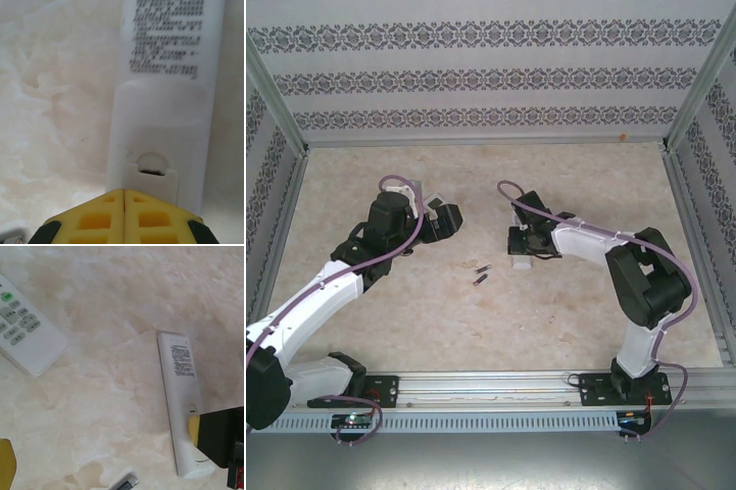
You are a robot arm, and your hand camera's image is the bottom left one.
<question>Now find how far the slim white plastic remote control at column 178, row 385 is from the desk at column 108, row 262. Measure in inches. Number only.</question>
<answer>8</answer>
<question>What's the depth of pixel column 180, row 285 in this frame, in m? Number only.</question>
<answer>0.45</answer>
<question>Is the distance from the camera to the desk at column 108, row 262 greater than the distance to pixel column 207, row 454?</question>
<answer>yep</answer>
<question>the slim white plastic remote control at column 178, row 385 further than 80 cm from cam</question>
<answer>nope</answer>
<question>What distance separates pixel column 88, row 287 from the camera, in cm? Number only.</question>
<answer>36</answer>
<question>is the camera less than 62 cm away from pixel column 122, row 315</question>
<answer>yep</answer>
